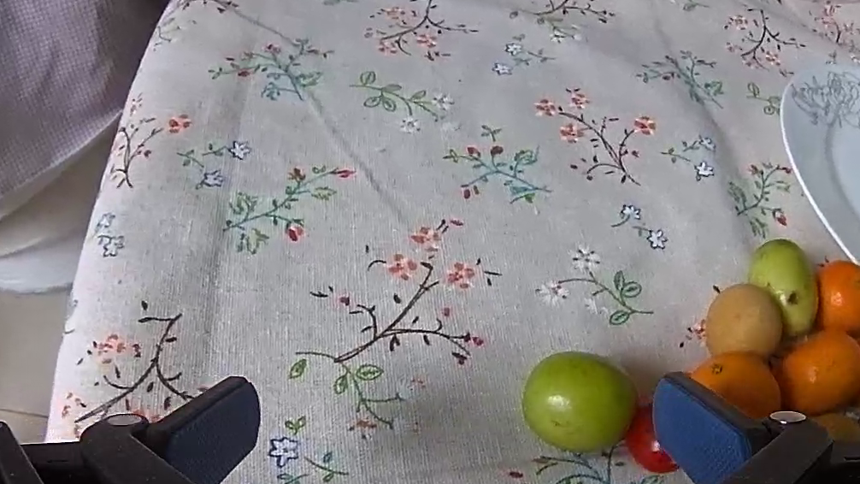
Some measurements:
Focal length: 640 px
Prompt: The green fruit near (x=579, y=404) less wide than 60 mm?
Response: Yes

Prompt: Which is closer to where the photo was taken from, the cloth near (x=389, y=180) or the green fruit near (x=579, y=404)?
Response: The green fruit, it seems.

